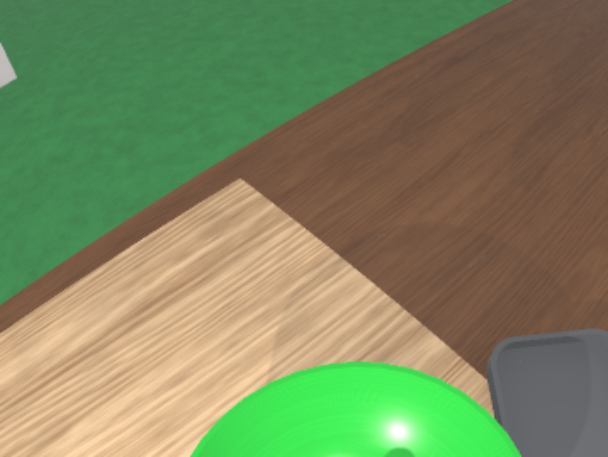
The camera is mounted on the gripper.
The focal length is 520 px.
Question: Depth of the tray at 581,447 from the viewer?
[A] 246 mm
[B] 429 mm
[C] 750 mm
[D] 1311 mm
Answer: A

Question: Seen from the camera, which is farther off, the point at 396,41 or the point at 467,384?
[A] the point at 396,41
[B] the point at 467,384
Answer: A

Question: Let me know the depth of the point at 591,218.
[A] 125 mm
[B] 364 mm
[C] 213 mm
Answer: B

Question: Say which is more distant from the camera: the point at 376,286 or the point at 211,31.
[A] the point at 211,31
[B] the point at 376,286
Answer: A

Question: Could you estimate how far the point at 432,270 is from the camera?
[A] 208 mm
[B] 560 mm
[C] 918 mm
[D] 341 mm
Answer: D

